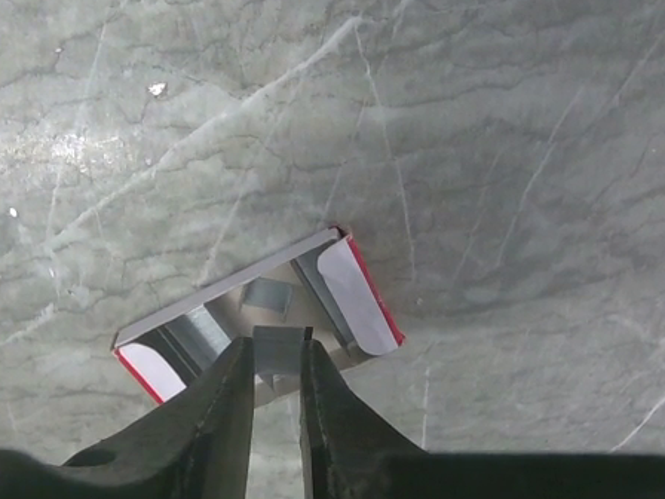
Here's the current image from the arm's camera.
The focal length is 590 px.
**Let me know the depth of the spot at (112,409). Measure in cm. Return JSON.**
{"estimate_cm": 17.1}

**is the spot at (123,397) further away than 9.4 centimetres from cam
Return JSON.**
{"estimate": true}

**Range to the spot at (172,131), in cm? Return JSON.**
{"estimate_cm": 13.5}

**What distance is the spot at (428,80) from the camera at, in cm? Return JSON.**
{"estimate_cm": 13.7}

**the depth at the spot at (662,441), in cm? Return JSON.**
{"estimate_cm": 20.5}

**For the log: distance between the spot at (616,276) and the spot at (112,409), in cm? Return JSON.**
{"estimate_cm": 15.2}

**Depth estimate for the spot at (500,0), please. Measure in cm. Return JSON.**
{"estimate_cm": 13.1}

